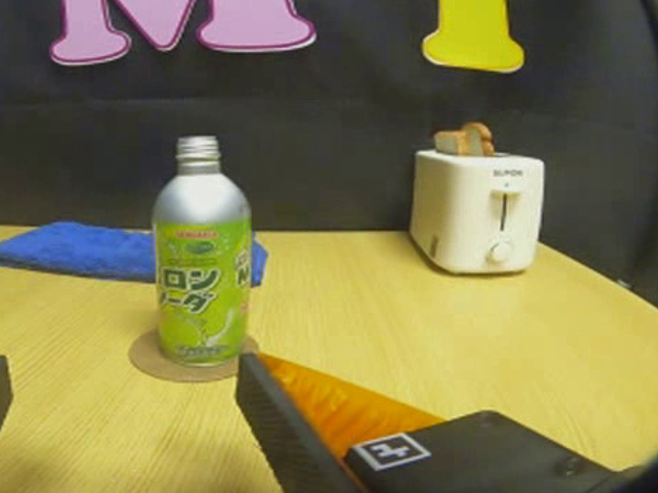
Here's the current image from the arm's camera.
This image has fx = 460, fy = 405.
Compare the depth of the point at [38, 231] and the point at [69, 260]; which is closer to the camera?
the point at [69, 260]
Tell me if the toaster at [477, 209] is nearer to the camera than 30 inches.
yes
The point at [121, 472] or the point at [468, 70]: which one is nearer the camera?
the point at [121, 472]
Give me the depth of the point at [367, 90]. (Unit: inches) Round it. Write numbers in words.
twenty-three inches
how far away is the point at [353, 129] from the camera in this shot
(Unit: inches) Round it. Write numbers in words.
twenty-four inches
So how far away from us is the point at [110, 454] in this picture (inches)? Round it. Write numbers in words.
eight inches
How far is it from the point at [367, 90] over to the toaster at [477, 209] (inches)? Round it. Write numbers in words.
ten inches
What's the distance between the point at [121, 472] and the point at [38, 231] (inches)? Round it. Write numbers in words.
twenty inches
